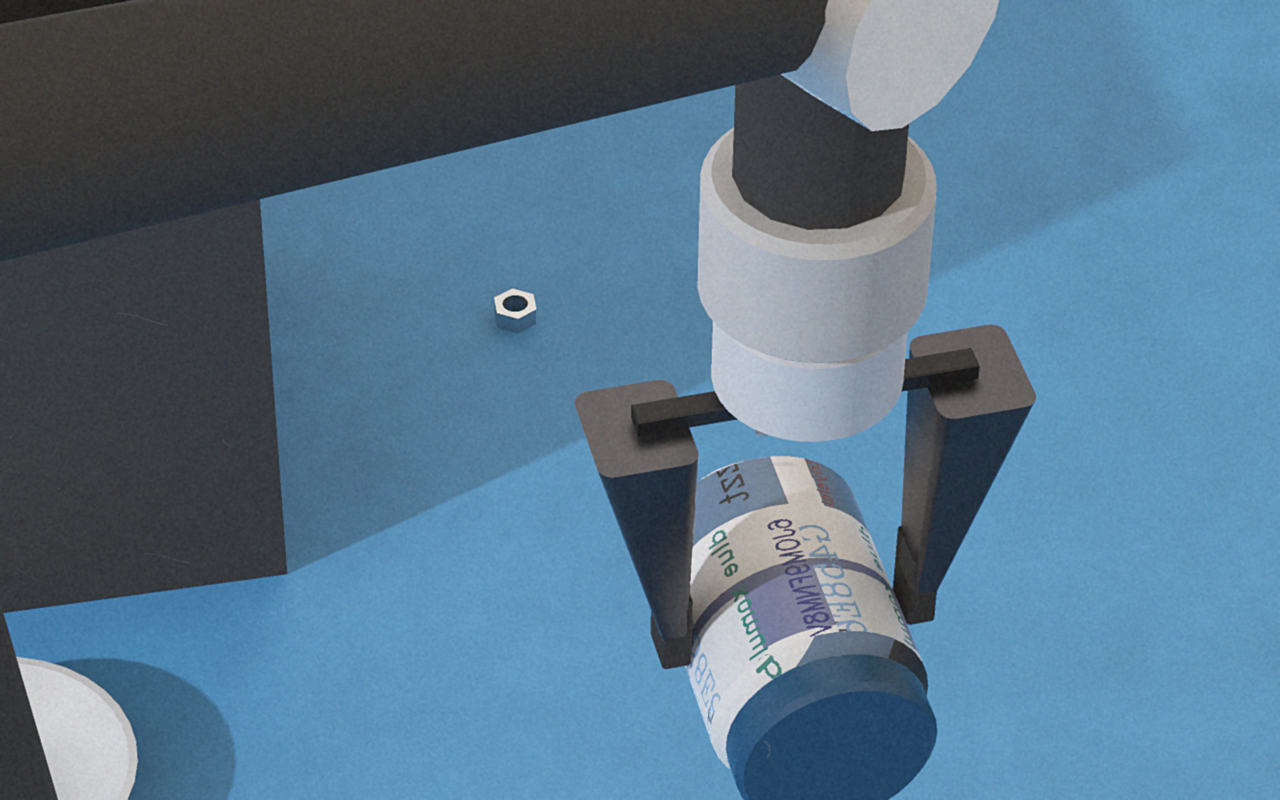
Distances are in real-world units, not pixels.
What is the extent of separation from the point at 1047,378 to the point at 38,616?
415 mm

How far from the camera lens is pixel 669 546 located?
104.4cm

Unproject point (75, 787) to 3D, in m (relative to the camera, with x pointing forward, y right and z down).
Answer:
(1.268, -0.201, 0.138)

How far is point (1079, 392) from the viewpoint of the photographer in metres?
1.44

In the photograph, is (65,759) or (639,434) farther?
(65,759)

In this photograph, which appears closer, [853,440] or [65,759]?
[65,759]

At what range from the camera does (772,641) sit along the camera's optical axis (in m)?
1.06

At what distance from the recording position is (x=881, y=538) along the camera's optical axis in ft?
4.50

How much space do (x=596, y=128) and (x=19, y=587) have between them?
36.3 cm

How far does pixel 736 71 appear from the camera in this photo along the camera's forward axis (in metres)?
0.88

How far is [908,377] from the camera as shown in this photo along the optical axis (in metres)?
1.03

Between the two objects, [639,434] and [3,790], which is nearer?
[3,790]

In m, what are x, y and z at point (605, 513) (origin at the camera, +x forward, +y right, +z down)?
(1.381, -0.013, 0.044)

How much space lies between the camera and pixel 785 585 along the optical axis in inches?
42.35

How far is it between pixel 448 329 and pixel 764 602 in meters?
0.41

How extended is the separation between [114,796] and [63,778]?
0.03m

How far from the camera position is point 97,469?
1297 mm
